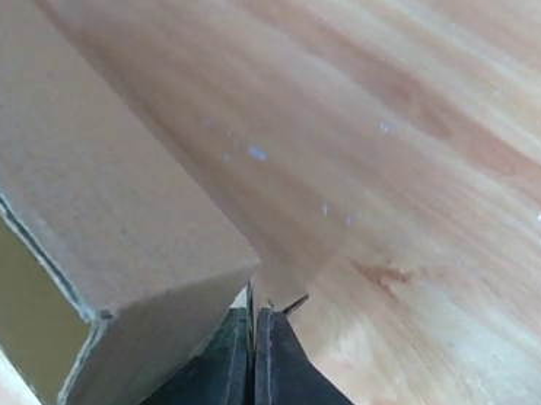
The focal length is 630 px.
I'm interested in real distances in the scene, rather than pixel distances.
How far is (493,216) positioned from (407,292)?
4.4 cm

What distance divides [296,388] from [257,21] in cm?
21.0

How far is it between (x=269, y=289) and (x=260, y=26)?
11.2 centimetres

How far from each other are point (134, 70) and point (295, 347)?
20.3 centimetres

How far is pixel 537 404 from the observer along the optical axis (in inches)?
9.22

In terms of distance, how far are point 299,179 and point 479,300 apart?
0.09m

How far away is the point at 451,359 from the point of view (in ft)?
0.80

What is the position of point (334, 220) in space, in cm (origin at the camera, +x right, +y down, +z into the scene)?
(2.6, 0.8, 25.9)

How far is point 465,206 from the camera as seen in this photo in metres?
0.25

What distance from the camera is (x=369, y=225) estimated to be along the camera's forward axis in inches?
10.08

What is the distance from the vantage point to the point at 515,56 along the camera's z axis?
9.78 inches

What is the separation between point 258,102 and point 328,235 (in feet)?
0.21

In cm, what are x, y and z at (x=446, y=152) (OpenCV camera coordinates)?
(6.9, -1.9, 25.1)

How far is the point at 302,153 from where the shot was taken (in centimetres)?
26.5

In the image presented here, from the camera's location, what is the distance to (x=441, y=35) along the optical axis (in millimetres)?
256

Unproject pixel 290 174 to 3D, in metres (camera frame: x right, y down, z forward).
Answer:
(0.008, -0.011, 0.266)

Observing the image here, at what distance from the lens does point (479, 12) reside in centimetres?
25.3

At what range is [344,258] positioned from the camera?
257 mm
